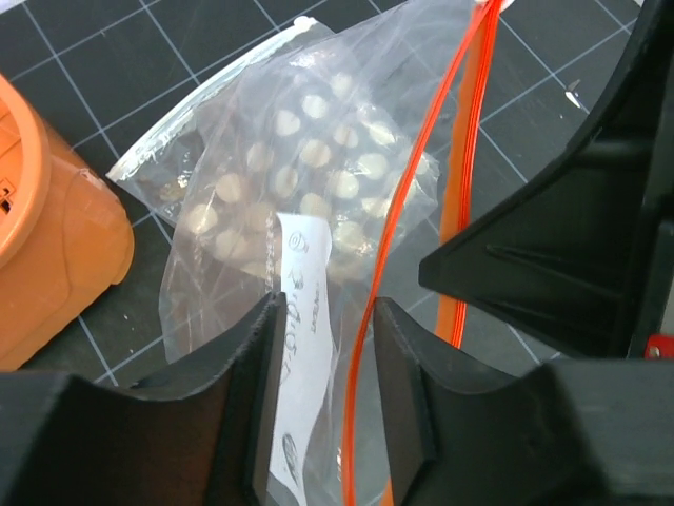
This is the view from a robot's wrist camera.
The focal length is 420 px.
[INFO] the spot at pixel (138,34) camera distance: 44.4 cm
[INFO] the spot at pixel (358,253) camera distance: 38.0 cm
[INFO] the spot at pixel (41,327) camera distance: 31.5 cm
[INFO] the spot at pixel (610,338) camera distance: 12.2 cm
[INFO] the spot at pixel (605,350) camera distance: 12.2 cm
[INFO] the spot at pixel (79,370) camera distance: 36.3 cm
